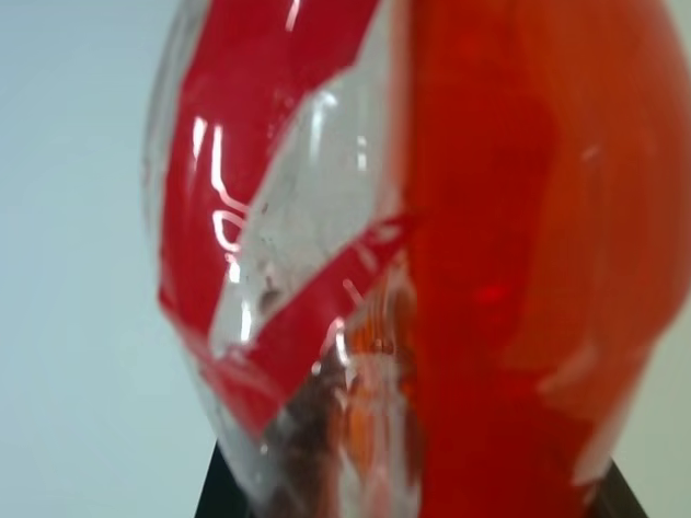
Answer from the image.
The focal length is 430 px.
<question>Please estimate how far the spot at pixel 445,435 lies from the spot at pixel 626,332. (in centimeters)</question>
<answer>They're about 19.1 cm apart.</answer>
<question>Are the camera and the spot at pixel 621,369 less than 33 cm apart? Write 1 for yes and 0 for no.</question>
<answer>1</answer>
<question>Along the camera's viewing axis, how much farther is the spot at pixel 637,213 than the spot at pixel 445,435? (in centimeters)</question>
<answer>Roughly 15.5 cm.</answer>
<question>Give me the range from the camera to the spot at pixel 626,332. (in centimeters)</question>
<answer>Around 20.8 cm.</answer>
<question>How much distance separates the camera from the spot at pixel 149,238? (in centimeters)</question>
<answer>The depth is 22.5 cm.</answer>
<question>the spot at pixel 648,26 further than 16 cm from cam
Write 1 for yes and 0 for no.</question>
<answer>1</answer>
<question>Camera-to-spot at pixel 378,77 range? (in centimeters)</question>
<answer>Depth: 22.6 cm.</answer>
